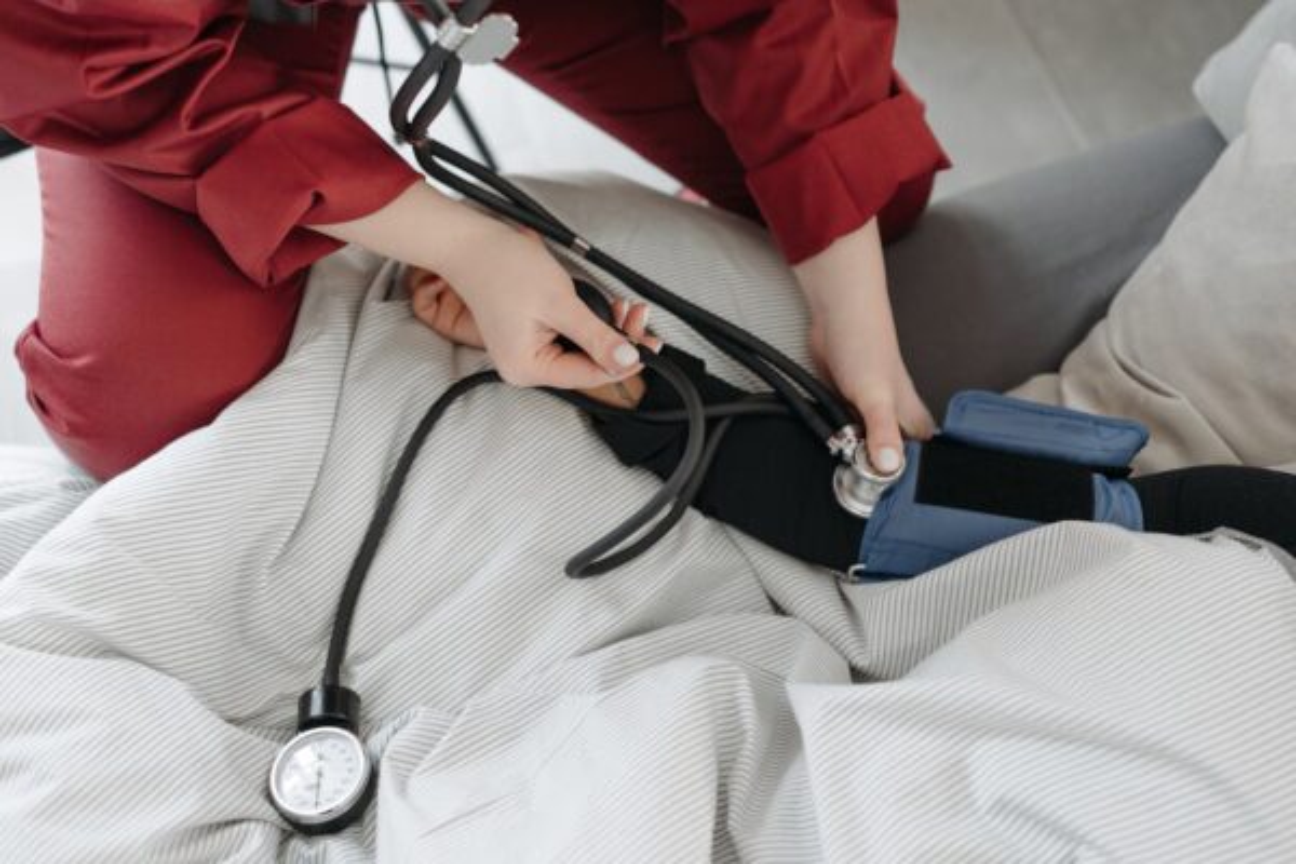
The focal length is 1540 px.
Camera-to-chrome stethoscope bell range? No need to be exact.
About 98 cm
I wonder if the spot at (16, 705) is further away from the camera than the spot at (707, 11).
No
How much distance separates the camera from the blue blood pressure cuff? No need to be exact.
About 98 cm
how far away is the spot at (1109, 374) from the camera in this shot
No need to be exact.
About 109 cm
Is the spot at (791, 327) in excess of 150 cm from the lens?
No
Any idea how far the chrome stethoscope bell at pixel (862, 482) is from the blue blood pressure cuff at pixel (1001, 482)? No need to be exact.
About 9 cm
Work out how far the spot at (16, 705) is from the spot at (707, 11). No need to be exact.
About 63 cm
